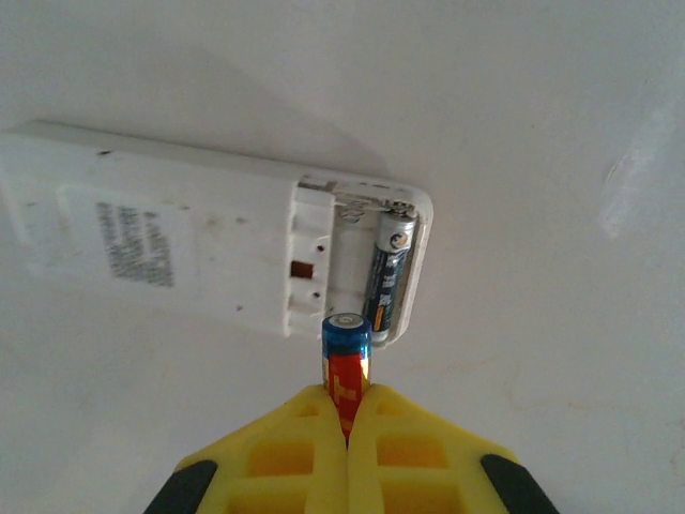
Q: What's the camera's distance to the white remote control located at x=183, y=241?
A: around 4.7 inches
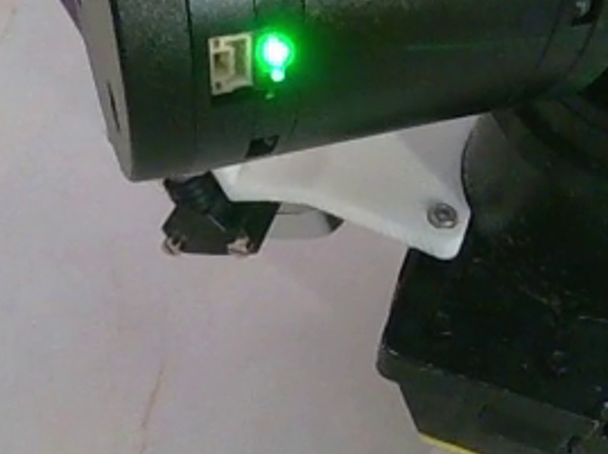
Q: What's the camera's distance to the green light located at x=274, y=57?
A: around 3.7 inches
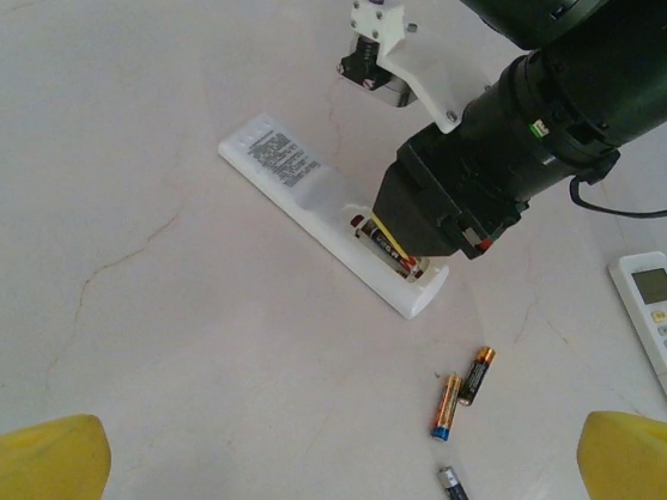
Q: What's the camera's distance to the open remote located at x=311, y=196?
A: around 12.7 inches
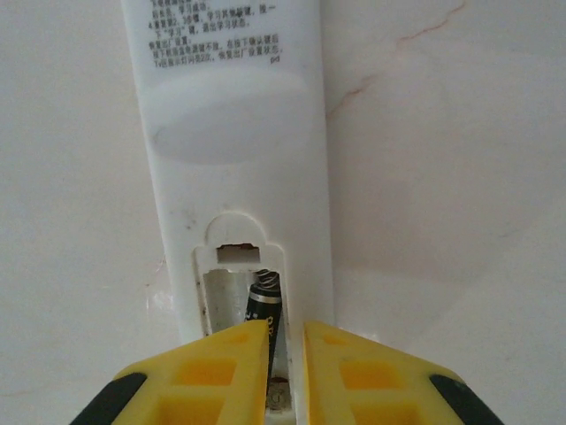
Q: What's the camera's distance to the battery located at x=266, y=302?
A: around 3.8 inches
